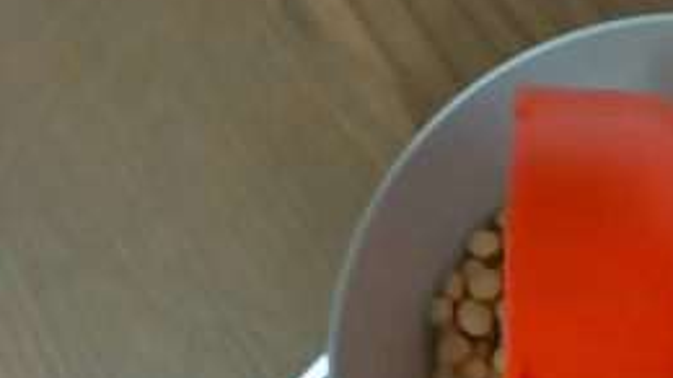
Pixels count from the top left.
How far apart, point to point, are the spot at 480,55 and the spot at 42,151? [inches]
I get 6.7 inches.
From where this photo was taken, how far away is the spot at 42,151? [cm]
The spot at 42,151 sits about 33.4 centimeters away.
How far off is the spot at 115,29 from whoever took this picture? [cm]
Estimated at 33.8 centimeters.
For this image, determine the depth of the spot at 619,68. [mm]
157 millimeters or so.
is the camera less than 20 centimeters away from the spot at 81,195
no
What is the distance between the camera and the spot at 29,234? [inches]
Approximately 12.7 inches.
